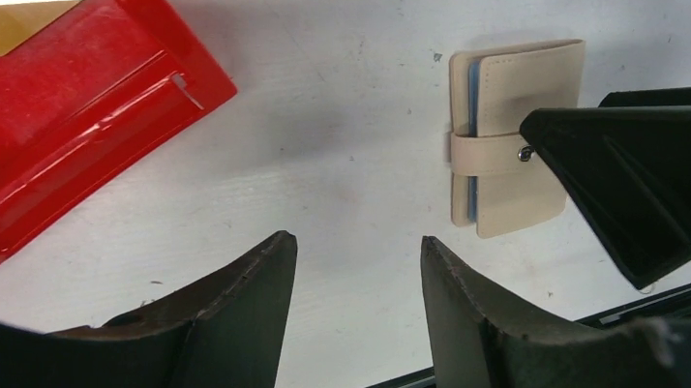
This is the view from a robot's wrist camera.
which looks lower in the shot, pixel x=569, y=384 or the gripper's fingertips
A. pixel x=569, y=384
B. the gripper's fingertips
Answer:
A
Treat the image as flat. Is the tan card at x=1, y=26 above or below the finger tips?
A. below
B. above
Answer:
B
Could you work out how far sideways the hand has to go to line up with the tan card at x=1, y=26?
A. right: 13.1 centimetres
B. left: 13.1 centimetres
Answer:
B
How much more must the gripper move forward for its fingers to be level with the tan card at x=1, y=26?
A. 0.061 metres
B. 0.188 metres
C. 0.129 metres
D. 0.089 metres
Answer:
A
